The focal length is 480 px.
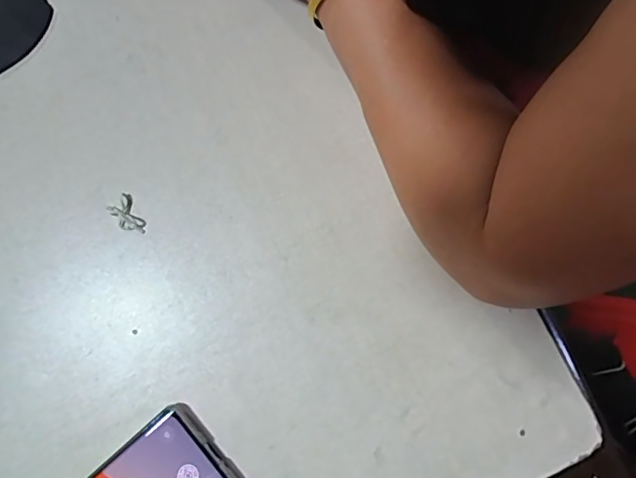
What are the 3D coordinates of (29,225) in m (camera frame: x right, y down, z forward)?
(-0.193, -0.009, 0.313)

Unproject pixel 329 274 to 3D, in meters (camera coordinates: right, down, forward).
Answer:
(0.007, 0.022, 0.316)

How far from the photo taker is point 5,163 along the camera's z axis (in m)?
0.321

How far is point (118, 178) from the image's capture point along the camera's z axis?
319mm

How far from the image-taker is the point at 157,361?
0.306 metres

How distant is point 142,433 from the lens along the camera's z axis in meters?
0.292

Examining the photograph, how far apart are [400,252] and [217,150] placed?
141 mm

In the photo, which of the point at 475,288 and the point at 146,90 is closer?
the point at 475,288

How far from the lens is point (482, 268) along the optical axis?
0.249 m

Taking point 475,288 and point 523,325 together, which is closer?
point 475,288

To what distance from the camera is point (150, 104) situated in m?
0.326

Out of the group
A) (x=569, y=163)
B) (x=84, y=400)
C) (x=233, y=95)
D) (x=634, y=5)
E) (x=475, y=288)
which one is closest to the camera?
(x=634, y=5)

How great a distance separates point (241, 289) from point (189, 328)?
0.041 metres

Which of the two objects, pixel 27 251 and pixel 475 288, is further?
pixel 27 251

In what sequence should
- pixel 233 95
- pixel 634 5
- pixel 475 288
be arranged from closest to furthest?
pixel 634 5 → pixel 475 288 → pixel 233 95

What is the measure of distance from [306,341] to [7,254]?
20.6 cm

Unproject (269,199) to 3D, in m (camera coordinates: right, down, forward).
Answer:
(-0.033, -0.027, 0.322)

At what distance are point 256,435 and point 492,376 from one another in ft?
0.489

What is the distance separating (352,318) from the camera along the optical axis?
1.026 ft

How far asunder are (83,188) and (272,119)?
138 millimetres

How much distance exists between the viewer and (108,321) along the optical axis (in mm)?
308

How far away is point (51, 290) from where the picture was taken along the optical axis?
30.9 centimetres

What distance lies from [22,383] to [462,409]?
0.273 m
